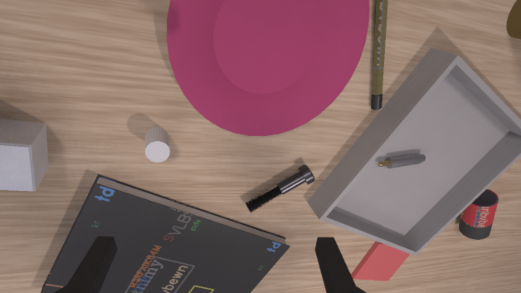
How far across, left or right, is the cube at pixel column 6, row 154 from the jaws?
0.133 m left
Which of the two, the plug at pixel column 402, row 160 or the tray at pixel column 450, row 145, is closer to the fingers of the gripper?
the plug
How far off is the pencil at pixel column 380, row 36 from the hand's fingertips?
about 0.204 m
